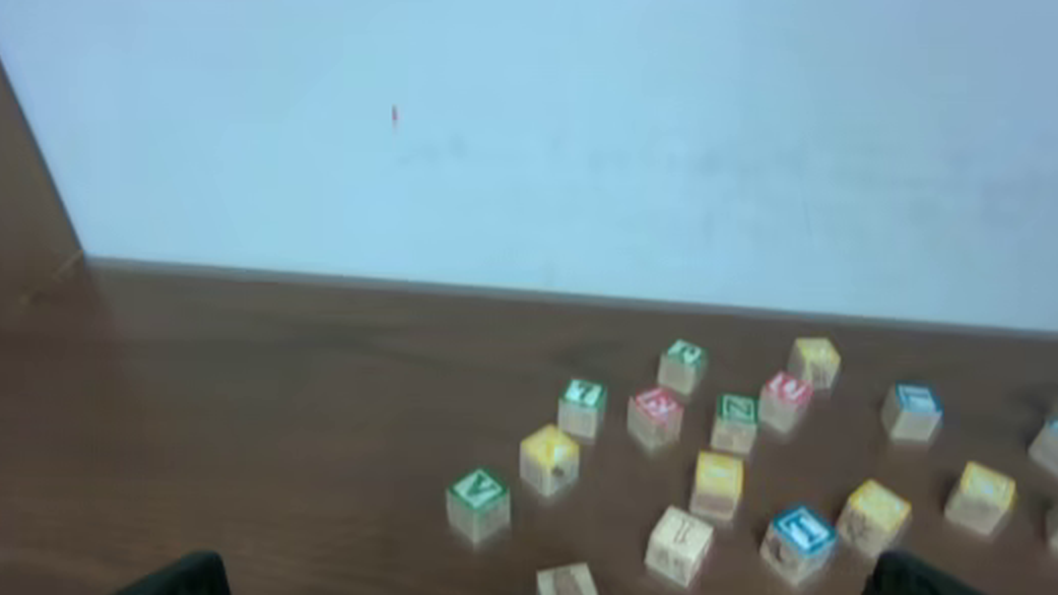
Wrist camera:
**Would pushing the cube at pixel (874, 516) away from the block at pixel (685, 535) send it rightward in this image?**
yes

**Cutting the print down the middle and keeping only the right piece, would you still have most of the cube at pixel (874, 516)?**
yes

